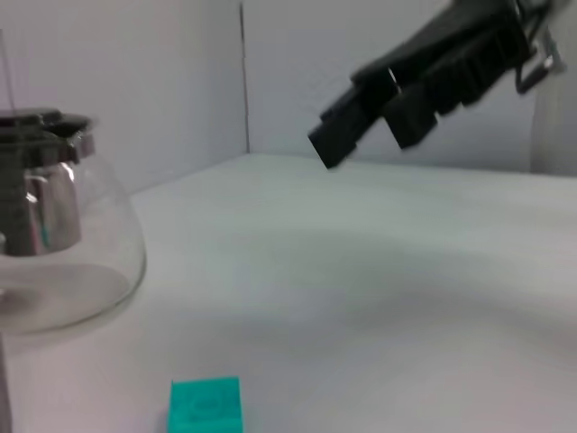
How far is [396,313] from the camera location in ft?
1.135

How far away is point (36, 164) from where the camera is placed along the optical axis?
0.304m

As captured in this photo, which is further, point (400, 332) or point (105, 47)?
point (105, 47)

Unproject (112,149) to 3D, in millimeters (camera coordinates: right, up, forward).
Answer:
(-181, 75, 586)

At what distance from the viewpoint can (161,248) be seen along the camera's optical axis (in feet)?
1.521

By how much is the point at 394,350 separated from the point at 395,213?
0.255 m

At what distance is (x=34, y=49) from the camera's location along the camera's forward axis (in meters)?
0.488

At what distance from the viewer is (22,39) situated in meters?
0.476

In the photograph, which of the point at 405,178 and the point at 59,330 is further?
the point at 405,178

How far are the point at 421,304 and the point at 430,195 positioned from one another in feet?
0.877

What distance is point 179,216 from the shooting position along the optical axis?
548 millimetres

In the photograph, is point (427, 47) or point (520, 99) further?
point (520, 99)

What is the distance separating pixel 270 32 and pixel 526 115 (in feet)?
1.163

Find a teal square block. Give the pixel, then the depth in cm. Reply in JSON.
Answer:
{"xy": [205, 406], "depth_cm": 24.5}

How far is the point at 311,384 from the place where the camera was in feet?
0.909

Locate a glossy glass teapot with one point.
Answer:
(54,244)

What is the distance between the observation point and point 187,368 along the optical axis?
29.3 centimetres

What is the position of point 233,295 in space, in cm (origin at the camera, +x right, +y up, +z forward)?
(-3.3, -5.2, 37.4)

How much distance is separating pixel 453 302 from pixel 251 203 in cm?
27.7
